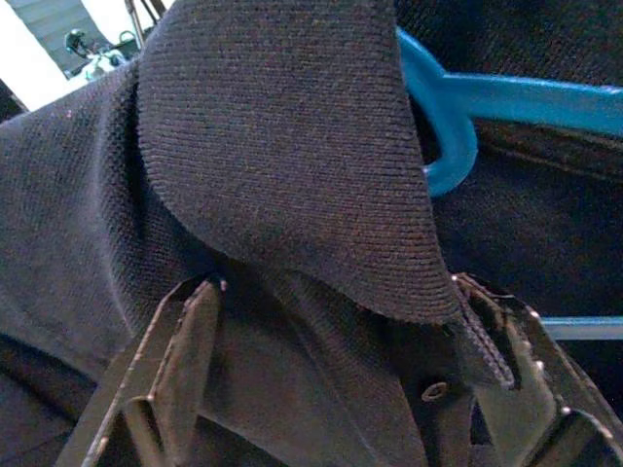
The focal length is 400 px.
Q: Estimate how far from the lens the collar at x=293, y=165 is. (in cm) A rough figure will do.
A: Estimated at 7 cm.
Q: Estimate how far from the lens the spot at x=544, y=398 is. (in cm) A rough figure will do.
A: Estimated at 7 cm.
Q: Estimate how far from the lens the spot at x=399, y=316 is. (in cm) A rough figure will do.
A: Estimated at 8 cm.
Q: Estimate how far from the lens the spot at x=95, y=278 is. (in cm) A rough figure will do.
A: Estimated at 10 cm.
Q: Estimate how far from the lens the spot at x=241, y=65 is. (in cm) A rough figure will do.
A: Estimated at 7 cm.
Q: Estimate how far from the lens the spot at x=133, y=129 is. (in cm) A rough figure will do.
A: Estimated at 9 cm.
